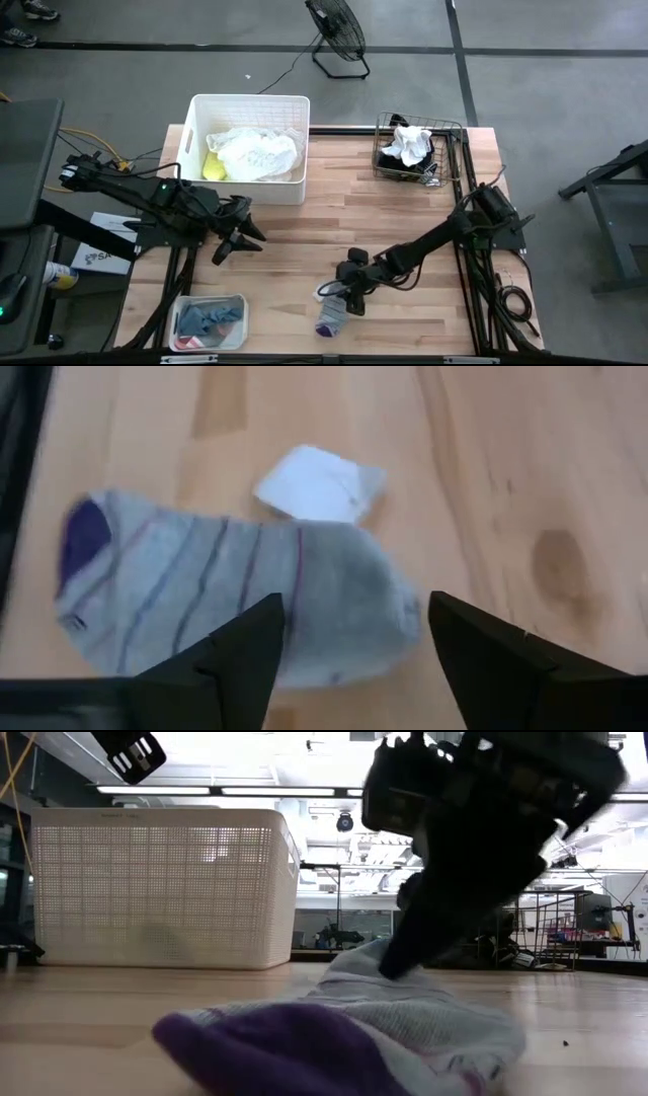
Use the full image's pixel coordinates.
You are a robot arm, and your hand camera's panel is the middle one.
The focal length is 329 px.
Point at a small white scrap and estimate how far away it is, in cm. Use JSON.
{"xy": [319, 486], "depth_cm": 13.7}
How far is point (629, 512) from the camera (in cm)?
11.3
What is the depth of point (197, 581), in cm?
12.8
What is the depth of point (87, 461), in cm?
18.4
